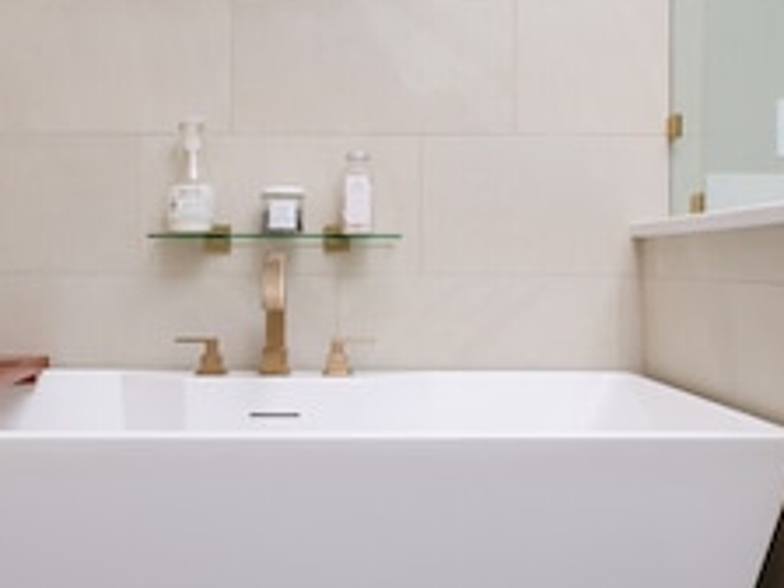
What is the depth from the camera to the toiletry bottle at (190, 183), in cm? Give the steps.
Edges: (198, 120), (188, 233)
Real size across the view ≈ 25.1 cm
Apparent size = √((198 - 188)² + (233 - 120)²) = 113 px
Focal length ≈ 1030 px
Distance = focal length · real size / apparent size = 1030 · 25.1 / 113 = 228.8 cm
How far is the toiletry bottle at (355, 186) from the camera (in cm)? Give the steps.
Edges: (355, 150), (355, 233)
Real size across the view ≈ 18.7 cm
Apparent size = 233 - 150 = 83 px
Distance = focal length · real size / apparent size = 1030 · 18.7 / 83 = 232.1 cm
